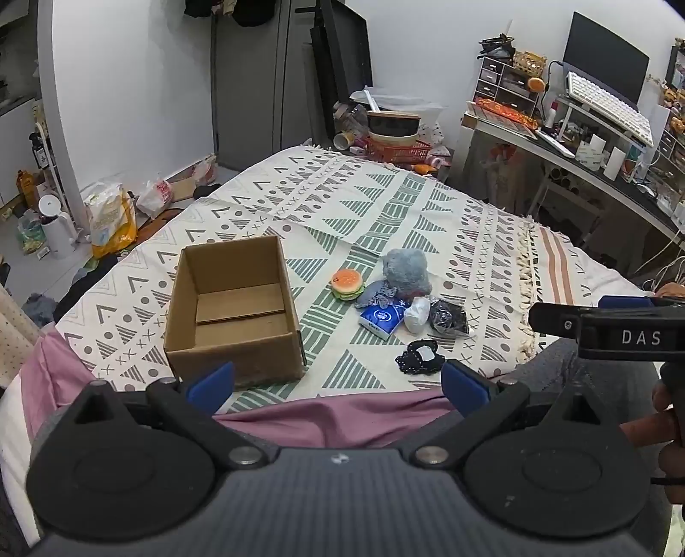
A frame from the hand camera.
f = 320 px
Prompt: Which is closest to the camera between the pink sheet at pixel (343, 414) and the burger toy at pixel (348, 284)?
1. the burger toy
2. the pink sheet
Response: 2. the pink sheet

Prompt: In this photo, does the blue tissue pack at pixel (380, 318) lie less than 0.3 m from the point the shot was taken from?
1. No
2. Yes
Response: 1. No

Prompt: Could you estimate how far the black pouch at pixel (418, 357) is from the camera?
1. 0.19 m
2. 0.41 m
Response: 2. 0.41 m

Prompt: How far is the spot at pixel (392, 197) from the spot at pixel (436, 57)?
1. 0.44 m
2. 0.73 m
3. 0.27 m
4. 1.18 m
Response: 2. 0.73 m

